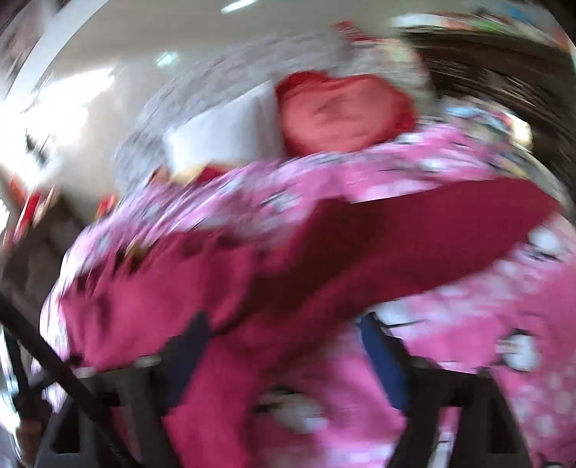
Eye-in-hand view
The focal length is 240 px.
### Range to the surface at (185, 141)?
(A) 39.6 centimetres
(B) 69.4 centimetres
(B)

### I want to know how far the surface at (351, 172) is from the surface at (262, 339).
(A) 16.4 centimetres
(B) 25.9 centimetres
(B)

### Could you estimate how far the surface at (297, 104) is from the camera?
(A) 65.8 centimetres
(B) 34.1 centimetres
(A)

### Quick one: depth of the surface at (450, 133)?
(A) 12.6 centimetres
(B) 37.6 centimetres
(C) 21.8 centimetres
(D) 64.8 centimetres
(B)

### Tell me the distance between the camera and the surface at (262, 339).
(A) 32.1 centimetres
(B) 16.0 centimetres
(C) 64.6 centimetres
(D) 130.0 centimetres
(B)

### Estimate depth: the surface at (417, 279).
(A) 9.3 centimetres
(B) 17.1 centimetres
(B)

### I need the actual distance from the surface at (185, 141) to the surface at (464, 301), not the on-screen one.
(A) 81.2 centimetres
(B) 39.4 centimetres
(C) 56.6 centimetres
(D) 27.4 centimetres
(A)

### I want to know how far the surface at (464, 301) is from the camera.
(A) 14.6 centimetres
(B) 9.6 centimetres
(A)

